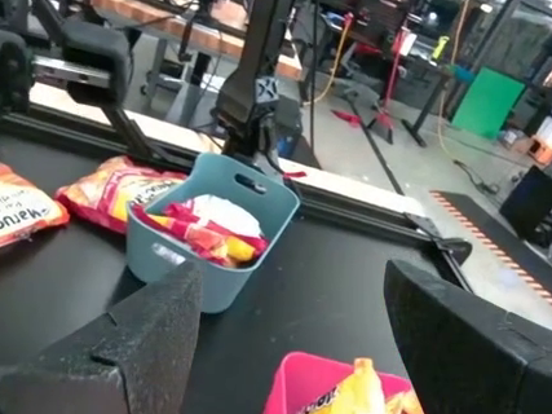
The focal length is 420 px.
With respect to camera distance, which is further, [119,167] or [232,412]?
[119,167]

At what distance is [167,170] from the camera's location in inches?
23.93

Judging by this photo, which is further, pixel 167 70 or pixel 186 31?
pixel 167 70

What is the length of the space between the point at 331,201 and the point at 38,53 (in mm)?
538

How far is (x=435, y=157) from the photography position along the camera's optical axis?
14.721 feet

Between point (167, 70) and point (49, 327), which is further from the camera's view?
point (167, 70)

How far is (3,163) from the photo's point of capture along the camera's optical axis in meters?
0.50

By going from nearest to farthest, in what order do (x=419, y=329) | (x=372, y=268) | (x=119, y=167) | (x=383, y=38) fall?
(x=419, y=329) → (x=119, y=167) → (x=372, y=268) → (x=383, y=38)

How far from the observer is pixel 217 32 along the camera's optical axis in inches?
58.29

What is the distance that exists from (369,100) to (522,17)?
1.78m

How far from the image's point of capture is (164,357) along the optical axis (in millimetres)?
76

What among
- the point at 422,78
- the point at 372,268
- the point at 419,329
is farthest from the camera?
the point at 422,78

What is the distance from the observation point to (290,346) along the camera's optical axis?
43.4cm

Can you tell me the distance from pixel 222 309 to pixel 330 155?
2.96 meters

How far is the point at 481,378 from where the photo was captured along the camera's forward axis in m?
0.07

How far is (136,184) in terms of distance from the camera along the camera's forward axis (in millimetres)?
498

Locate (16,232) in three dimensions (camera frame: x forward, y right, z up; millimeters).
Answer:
(394, -249, -24)

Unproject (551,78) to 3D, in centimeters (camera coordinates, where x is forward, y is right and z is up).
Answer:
(464.0, 299.2, 139.8)

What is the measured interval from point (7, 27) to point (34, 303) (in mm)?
233

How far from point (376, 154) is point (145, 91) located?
207.5 cm

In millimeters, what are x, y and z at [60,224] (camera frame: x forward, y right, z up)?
(452, -236, -19)

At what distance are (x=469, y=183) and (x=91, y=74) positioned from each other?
4.42m

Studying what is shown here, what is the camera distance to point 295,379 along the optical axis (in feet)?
1.14
